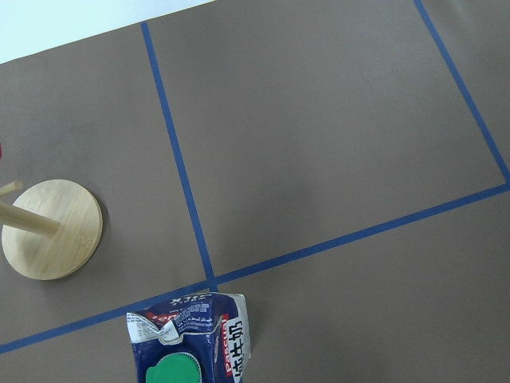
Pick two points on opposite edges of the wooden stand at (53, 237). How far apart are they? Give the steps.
True span ≈ 12.9 cm
Edges: (42, 182), (61, 277)
Span in the image = sqrt((61 - 42)^2 + (277 - 182)^2) = 97 px
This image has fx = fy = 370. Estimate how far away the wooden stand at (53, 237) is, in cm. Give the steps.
Distance from the camera = focal length * true span / span in the image = 370 * 12.9 / 97 = 49.2 cm
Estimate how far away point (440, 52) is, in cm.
52.4
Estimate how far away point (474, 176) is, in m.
0.475
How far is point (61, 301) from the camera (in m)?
0.458
